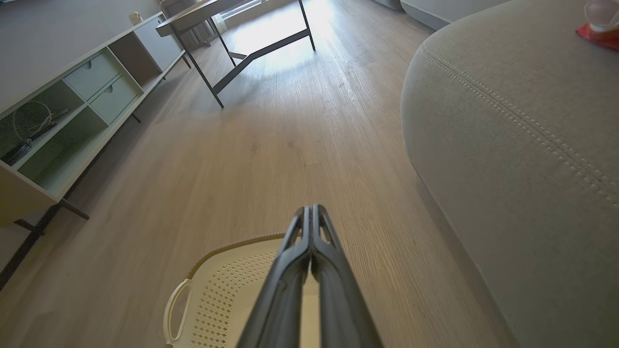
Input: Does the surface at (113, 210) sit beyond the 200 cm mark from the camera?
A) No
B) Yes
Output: A
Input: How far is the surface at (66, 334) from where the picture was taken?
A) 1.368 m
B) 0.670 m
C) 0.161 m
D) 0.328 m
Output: B
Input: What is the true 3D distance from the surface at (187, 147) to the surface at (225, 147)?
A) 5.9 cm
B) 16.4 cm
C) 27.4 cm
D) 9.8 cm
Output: C
